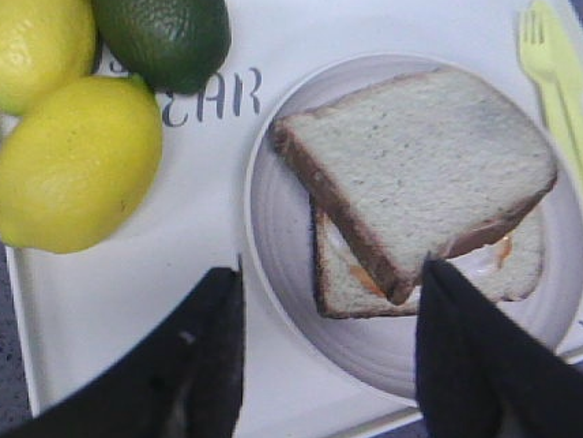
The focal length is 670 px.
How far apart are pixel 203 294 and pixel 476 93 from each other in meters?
0.307

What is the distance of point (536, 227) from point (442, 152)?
79mm

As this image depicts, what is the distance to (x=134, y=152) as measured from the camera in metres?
0.295

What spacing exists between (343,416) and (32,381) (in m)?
0.142

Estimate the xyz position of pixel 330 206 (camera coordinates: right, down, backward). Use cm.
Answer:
(1.9, -0.6, -32.3)

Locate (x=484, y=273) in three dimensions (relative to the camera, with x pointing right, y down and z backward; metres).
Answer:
(0.104, 0.029, -0.359)

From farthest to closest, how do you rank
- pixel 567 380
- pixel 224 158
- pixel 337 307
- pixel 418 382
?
pixel 224 158
pixel 337 307
pixel 418 382
pixel 567 380

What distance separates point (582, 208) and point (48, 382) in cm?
29.1

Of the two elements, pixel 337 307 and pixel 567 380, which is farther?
pixel 337 307

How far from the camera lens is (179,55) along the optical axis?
0.318m

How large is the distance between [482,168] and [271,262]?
0.397 feet

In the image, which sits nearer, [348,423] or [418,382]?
[418,382]

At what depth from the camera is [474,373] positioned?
0.086 metres

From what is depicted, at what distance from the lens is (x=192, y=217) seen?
34.9cm

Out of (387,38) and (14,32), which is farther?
(387,38)

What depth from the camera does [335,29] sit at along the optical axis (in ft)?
1.339

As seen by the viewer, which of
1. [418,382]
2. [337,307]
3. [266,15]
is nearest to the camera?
[418,382]

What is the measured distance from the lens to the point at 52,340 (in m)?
0.316

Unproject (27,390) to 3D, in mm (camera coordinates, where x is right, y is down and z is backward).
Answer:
(-114, 74, -309)

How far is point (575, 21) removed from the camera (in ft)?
1.462

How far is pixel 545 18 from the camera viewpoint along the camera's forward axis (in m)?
0.447

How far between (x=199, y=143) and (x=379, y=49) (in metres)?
0.134

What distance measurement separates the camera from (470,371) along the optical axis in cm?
8.8
